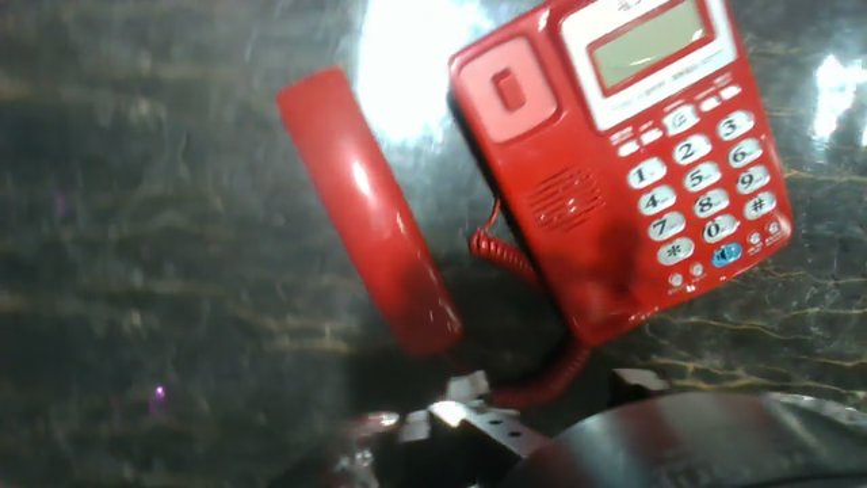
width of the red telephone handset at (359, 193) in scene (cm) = 5
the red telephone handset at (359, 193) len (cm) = 19
